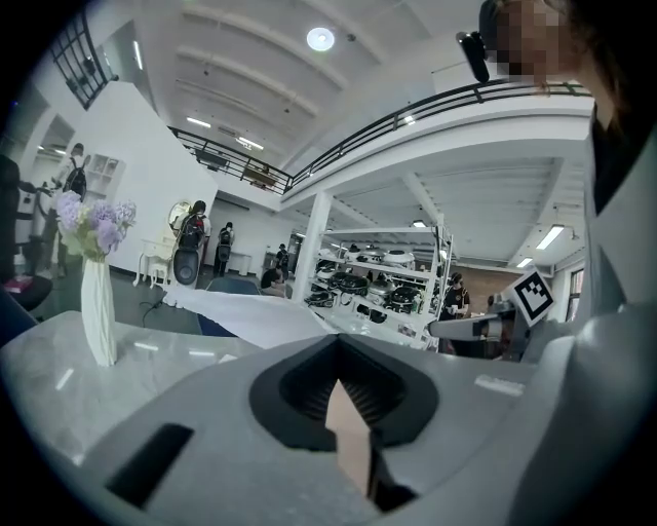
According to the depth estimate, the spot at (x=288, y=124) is 4.73 m from the camera.
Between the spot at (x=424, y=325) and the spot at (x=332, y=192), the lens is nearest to the spot at (x=424, y=325).
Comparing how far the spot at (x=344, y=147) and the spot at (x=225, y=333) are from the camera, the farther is the spot at (x=344, y=147).
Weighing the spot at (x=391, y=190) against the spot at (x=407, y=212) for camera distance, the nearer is the spot at (x=391, y=190).
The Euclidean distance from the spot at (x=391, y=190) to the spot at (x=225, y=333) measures 3.07 m.
